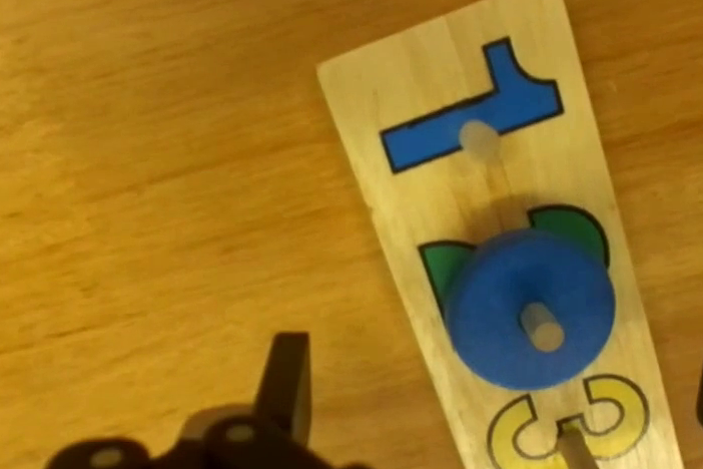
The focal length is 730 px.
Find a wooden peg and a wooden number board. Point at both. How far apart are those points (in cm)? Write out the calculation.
Wooden peg: pixel (542, 328), depth ≈ 15.2 cm
Wooden number board: pixel (418, 203), depth ≈ 16.3 cm
Offset in the image plane ≈ 3.7 cm
Depth offset = 16.3 − 15.2 = 1.1 cm
Total distance = √(offset in the image plane² + depth offset²) = √(3.7² + 1.1²) = 3.9 cm
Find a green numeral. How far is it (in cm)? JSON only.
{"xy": [573, 231], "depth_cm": 16.7}
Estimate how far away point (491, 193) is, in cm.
16.2
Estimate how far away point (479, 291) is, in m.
0.16
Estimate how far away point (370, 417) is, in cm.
18.5
